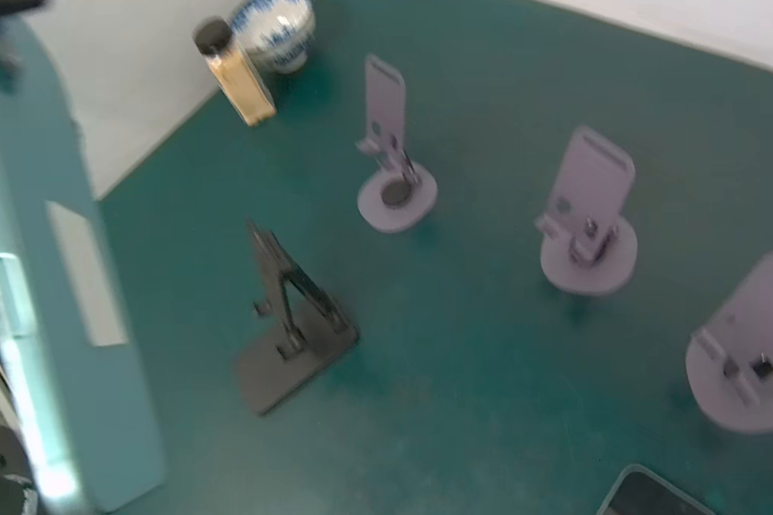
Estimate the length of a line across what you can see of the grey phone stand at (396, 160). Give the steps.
Real size ≈ 14.6 cm
Edge pixels: (395, 69), (397, 231)
Size in pixels = √((397 − 395)² + (231 − 69)²) = 162 px
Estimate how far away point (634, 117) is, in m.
0.530
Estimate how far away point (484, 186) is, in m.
0.536
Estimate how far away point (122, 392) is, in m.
0.140
